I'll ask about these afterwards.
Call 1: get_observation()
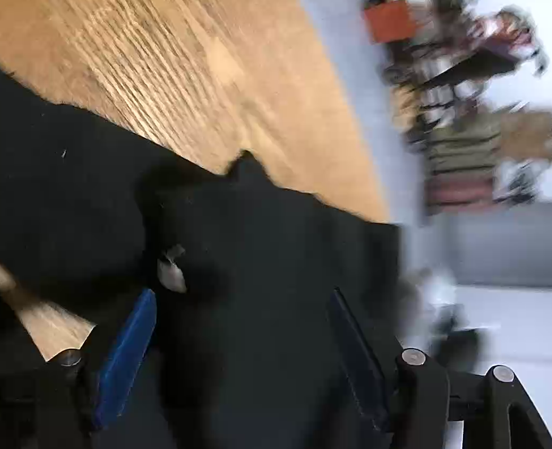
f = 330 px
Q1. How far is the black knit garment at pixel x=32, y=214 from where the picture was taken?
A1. 14.5 cm

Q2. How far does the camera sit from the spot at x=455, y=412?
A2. 6.9 cm

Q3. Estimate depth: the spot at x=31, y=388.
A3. 6.1 cm

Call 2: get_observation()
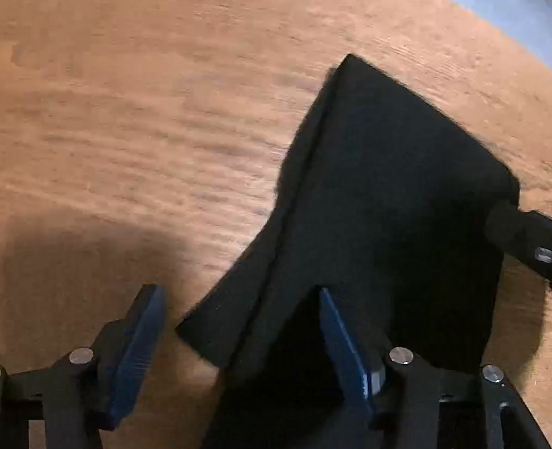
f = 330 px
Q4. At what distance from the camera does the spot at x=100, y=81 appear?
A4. 18.1 cm

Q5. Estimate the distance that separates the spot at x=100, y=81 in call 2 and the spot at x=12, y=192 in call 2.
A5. 9.5 cm

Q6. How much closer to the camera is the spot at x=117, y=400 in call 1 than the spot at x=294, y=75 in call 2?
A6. 12.4 cm

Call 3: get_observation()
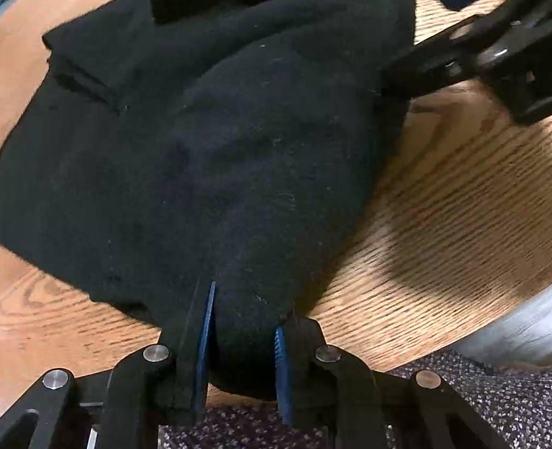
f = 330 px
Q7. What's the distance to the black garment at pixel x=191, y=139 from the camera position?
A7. 14.4 cm

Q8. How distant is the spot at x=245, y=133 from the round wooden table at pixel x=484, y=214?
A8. 11.5 cm

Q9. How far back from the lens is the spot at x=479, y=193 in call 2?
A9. 19.0 cm

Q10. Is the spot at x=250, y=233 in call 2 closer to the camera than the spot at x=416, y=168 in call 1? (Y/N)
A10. Y

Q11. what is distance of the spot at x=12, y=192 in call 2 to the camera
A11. 16.1 cm

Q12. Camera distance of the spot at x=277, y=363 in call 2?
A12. 16.5 cm

